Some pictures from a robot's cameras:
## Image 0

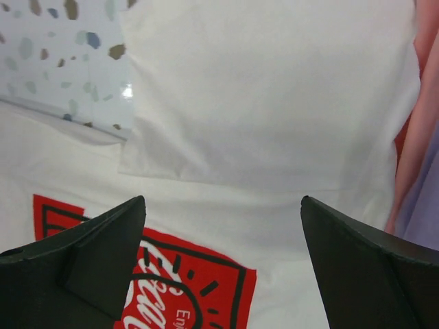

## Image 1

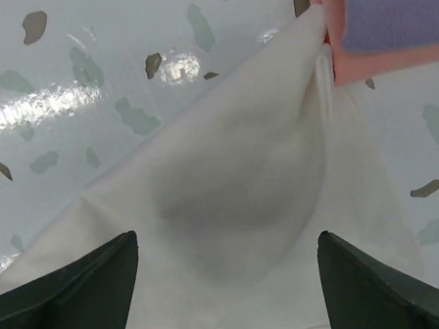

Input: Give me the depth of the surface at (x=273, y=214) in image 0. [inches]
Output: 8.8 inches.
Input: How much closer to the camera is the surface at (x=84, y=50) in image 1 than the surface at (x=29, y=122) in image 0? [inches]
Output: 4.5 inches.
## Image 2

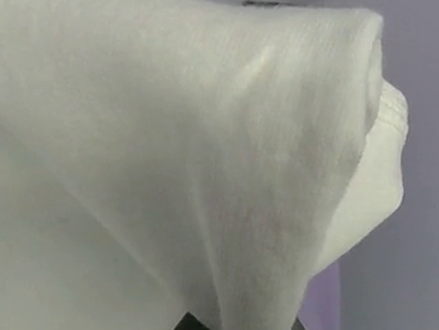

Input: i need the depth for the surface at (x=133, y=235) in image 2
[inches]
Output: 6.4 inches.
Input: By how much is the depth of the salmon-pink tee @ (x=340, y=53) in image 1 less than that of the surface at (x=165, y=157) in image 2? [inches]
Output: 0.9 inches.
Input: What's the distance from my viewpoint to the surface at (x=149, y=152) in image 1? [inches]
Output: 6.6 inches.
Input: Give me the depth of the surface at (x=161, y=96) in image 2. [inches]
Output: 6.0 inches.
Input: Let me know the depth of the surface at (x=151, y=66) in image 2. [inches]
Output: 6.0 inches.
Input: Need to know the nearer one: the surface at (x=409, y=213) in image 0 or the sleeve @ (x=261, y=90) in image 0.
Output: The surface at (x=409, y=213) in image 0.
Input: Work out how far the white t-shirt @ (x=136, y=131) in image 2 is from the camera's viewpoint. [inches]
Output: 6.2 inches.
